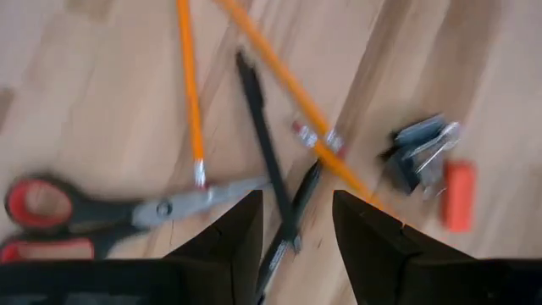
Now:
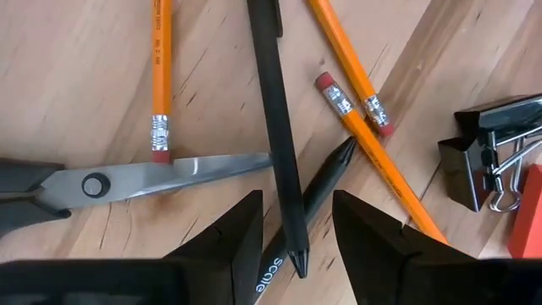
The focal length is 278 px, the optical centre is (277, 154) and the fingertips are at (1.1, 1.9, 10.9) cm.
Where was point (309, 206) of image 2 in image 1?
[297, 207]
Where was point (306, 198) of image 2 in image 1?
[295, 202]
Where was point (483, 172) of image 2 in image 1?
[410, 171]
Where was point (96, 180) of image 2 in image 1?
[164, 206]
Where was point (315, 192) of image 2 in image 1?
[300, 197]
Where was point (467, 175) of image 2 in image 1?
[402, 175]
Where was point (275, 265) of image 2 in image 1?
[280, 250]
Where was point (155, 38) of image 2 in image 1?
[189, 119]
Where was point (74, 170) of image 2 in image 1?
[150, 201]
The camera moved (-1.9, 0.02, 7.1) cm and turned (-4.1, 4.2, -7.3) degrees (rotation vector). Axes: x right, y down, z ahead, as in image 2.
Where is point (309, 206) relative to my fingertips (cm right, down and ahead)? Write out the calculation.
In image 1: (297, 207)
Lens distortion: small
Without the rotation = (297, 207) rotated by (4.1, -4.2, 7.3) degrees = (271, 187)
Parallax in x = 271 − 309 = -38 px
Pixels from centre = 271 − 277 = -6 px
Depth = (focal length × move right − pixels from centre × move ahead) ÷ parallax = (278 × (-1.9) − (-6) × 7.1) ÷ (-38) = (-528.2 − (-42.6)) ÷ (-38) = -485.6 ÷ (-38) = 12.8 cm
Right of the camera = (x − centre x) × depth ÷ focal length = (309 − 277) × 12.8 ÷ 278 = 1.5 cm
Down from the camera = (y − centre y) × depth ÷ focal length = (206 − 154) × 12.8 ÷ 278 = 2.4 cm
Offset = (right, down, depth) − fingertips = (1.5, 2.4, 12.8) − (1.1, 1.9, 10.9) = (0.4, 0.5, 1.9) cm
Would the fingertips close on that exact spot? no
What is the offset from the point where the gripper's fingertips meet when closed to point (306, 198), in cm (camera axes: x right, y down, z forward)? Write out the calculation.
In image 1: (295, 202)
Lens distortion: small
Without the rotation = (295, 202) rotated by (4.1, -4.2, 7.3) degrees = (270, 182)
Parallax in x = 270 − 306 = -36 px
Pixels from centre = 270 − 277 = -7 px
Depth = (focal length × move right − pixels from centre × move ahead) ÷ parallax = (278 × (-1.9) − (-7) × 7.1) ÷ (-36) = (-528.2 − (-49.7)) ÷ (-36) = -478.5 ÷ (-36) = 13.3 cm
Right of the camera = (x − centre x) × depth ÷ focal length = (306 − 277) × 13.3 ÷ 278 = 1.4 cm
Down from the camera = (y − centre y) × depth ÷ focal length = (198 − 154) × 13.3 ÷ 278 = 2.1 cm
Offset = (right, down, depth) − fingertips = (1.4, 2.1, 13.3) − (1.1, 1.9, 10.9) = (0.3, 0.2, 2.4) cm
Would the fingertips close on that exact spot? no
